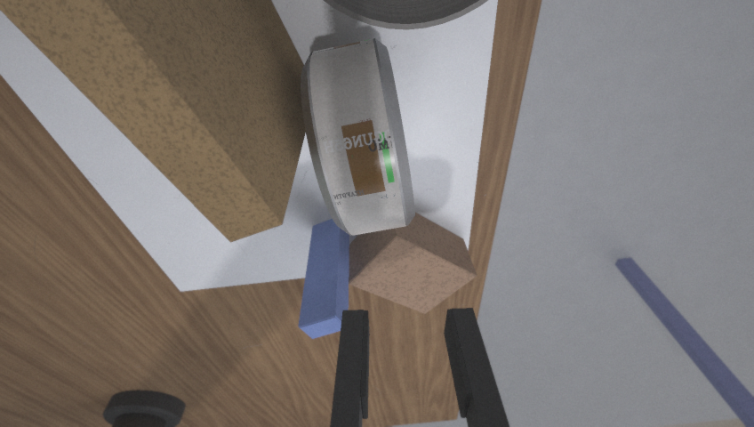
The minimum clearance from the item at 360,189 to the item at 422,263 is 26 mm.
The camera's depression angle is 50 degrees.
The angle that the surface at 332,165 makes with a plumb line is 67 degrees.
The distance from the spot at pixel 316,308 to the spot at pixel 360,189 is 93 mm.
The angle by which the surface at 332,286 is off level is 90 degrees.
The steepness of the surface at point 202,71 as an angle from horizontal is 90 degrees.
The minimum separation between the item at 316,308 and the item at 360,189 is 38 mm.
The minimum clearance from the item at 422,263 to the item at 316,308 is 9 mm.
